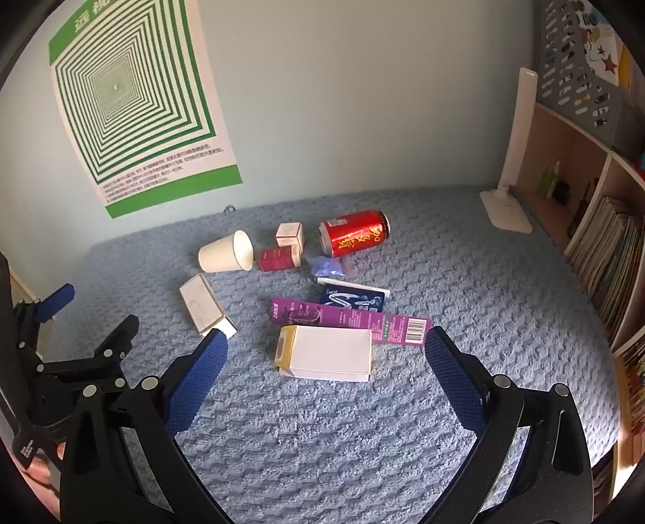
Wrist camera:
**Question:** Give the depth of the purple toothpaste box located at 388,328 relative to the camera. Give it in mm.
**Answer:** about 317 millimetres

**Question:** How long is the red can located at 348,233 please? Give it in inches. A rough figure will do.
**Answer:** about 5 inches

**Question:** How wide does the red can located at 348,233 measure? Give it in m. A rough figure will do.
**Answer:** about 0.06 metres

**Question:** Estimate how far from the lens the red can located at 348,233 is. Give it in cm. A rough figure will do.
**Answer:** about 39 centimetres

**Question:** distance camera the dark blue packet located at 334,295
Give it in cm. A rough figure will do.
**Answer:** about 36 centimetres

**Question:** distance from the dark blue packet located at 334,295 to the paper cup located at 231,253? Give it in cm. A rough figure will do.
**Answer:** about 18 centimetres

